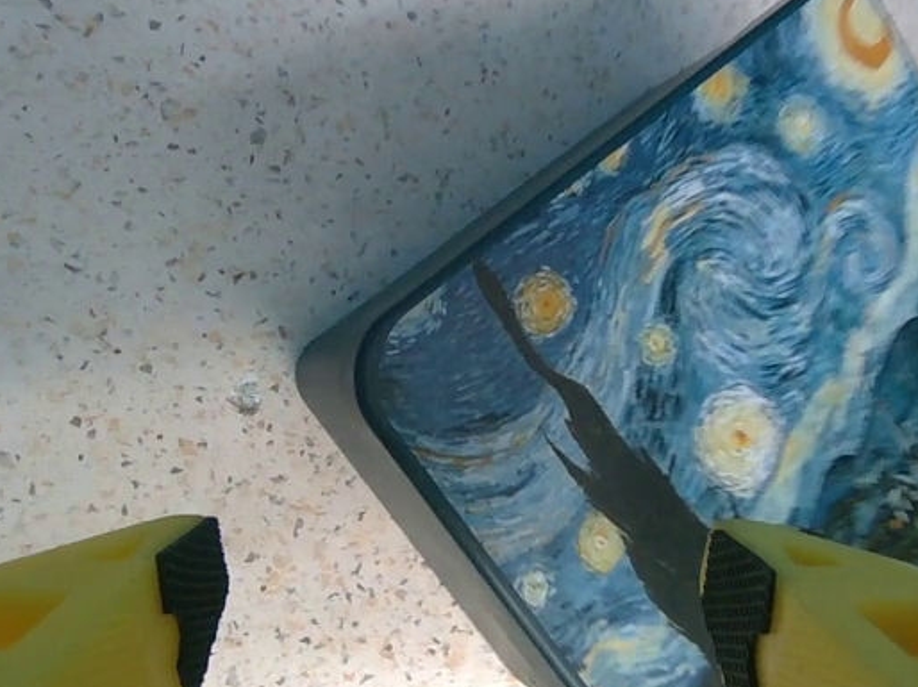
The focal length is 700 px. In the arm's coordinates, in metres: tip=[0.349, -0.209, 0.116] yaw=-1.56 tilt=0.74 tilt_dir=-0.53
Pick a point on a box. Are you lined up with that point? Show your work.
Box: at (683, 318)
Spot straight below the gripper: (300, 477)
Offset right in the picture ≈ 0.063 m
Offset up in the picture ≈ 0.038 m
Picture right, in the arm's axes = (cos(yaw), sin(yaw)) = (cos(-1.56), sin(-1.56)) = (0.011, -1.000)
Picture up, in the arm's axes = (-sin(yaw), cos(yaw)) = (1.000, 0.011)
Move = offset right * picture right + offset up * picture up = 0.063 * (0.011, -1.000) + 0.038 * (1.000, 0.011) = (0.039, -0.063) m
Goal = tip + move = (0.349, -0.209) + (0.039, -0.063) = (0.388, -0.272) m
Distance to move = sqrt(0.039^2 + (-0.063)^2) = 0.074 m
Lined up (within 0.02 m)? 0.074 >= 0.02, so no
